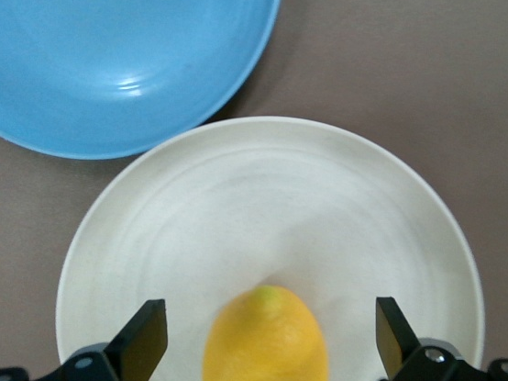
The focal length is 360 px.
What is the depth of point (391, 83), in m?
0.200
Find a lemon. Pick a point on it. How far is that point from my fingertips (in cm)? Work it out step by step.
Where the fingertips would meet: pixel (271, 304), depth ~ 16.4 cm
Lemon: pixel (267, 341), depth ~ 17.2 cm
Ahead = object depth - fingertip depth = 17.2 - 16.4 = 0.8 cm
Right of the fingertips ~ -0.3 cm
Down from the fingertips ~ 2.2 cm
Total distance = sqrt(ahead**2 + right**2 + down**2) = sqrt(0.8**2 + (-0.3)**2 + 2.2**2) = 2.4 cm
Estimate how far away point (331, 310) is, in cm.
20.6
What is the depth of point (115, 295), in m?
0.195
